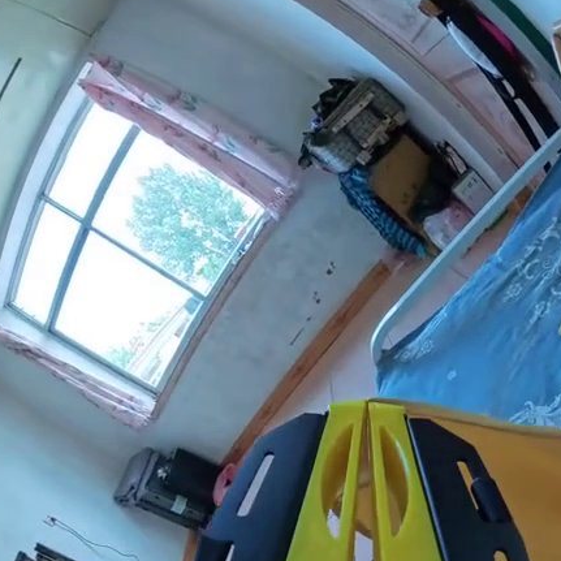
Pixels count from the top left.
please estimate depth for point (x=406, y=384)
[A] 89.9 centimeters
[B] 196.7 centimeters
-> A
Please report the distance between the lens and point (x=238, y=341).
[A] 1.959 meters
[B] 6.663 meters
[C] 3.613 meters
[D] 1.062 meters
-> C
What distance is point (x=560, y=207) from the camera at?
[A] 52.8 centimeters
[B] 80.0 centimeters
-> B
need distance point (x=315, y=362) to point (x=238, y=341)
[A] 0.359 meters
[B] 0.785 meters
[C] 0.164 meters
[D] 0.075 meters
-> B
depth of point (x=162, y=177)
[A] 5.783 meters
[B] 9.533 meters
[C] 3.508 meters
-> C
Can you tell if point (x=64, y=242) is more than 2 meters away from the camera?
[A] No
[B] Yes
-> B
